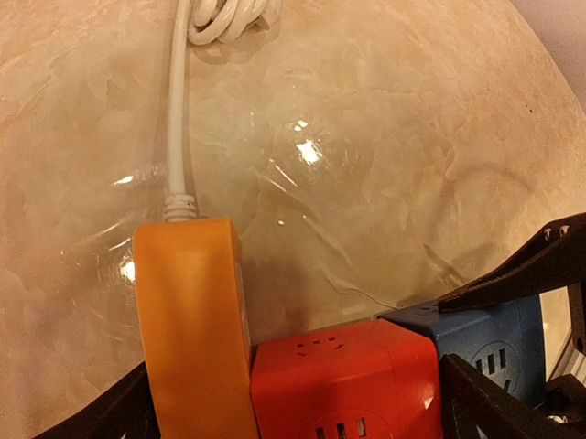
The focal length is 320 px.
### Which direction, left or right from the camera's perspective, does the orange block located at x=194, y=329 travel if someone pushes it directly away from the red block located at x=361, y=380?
Left

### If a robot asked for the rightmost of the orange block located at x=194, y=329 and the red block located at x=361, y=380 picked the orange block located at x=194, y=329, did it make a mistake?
Yes

